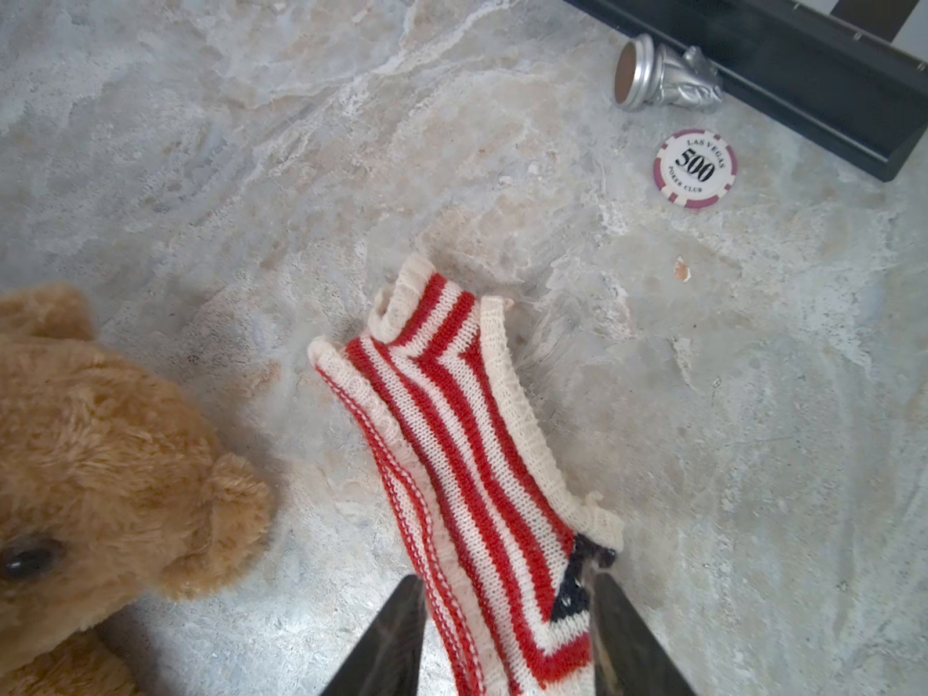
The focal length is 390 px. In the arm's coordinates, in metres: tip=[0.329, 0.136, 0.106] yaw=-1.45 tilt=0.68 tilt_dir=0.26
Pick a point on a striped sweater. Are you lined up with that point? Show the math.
Striped sweater: at (502, 537)
Where the gripper would land if it went straight down: (514, 540)
Error right in the picture ≈ -0.006 m
Error up in the picture ≈ 0.001 m
Picture right, in the arm's axes = (cos(yaw), sin(yaw)) = (cos(-1.45), sin(-1.45)) = (0.121, -0.993)
Picture up, in the arm's axes = (-sin(yaw), cos(yaw)) = (0.993, 0.121)
Move = error right × picture right + error up × picture up = -0.006 × (0.121, -0.993) + 0.001 × (0.993, 0.121) = (0.000, 0.006) m
New position = tip + move = (0.329, 0.136) + (0.000, 0.006) = (0.329, 0.142) m
Distance to move = √(0.000² + 0.006²) = 0.006 m
Lined up (within 0.02 m)? 0.006 < 0.02, so yes
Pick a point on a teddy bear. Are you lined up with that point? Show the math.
Teddy bear: at (111, 506)
Where the gripper would land if it went straight down: (514, 540)
Error right in the picture ≈ -0.152 m
Error up in the picture ≈ 0.016 m
Picture right, in the arm's axes = (cos(yaw), sin(yaw)) = (cos(-1.45), sin(-1.45)) = (0.121, -0.993)
Picture up, in the arm's axes = (-sin(yaw), cos(yaw)) = (0.993, 0.121)
Move = error right × picture right + error up × picture up = -0.152 × (0.121, -0.993) + 0.016 × (0.993, 0.121) = (-0.003, 0.153) m
New position = tip + move = (0.329, 0.136) + (-0.003, 0.153) = (0.326, 0.289) m
Distance to move = √((-0.003)² + 0.153²) = 0.153 m
Lined up (within 0.02 m)? 0.153 ≥ 0.02, so no
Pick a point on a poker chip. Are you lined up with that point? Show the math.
Poker chip: at (695, 160)
Where the gripper would land if it went straight down: (514, 540)
Error right in the picture ≈ 0.095 m
Error up in the picture ≈ 0.173 m
Picture right, in the arm's axes = (cos(yaw), sin(yaw)) = (cos(-1.45), sin(-1.45)) = (0.121, -0.993)
Picture up, in the arm's axes = (-sin(yaw), cos(yaw)) = (0.993, 0.121)
Move = error right × picture right + error up × picture up = 0.095 × (0.121, -0.993) + 0.173 × (0.993, 0.121) = (0.183, -0.073) m
New position = tip + move = (0.329, 0.136) + (0.183, -0.073) = (0.512, 0.063) m
Distance to move = √(0.183² + (-0.073)²) = 0.197 m
Lined up (within 0.02 m)? 0.197 ≥ 0.02, so no
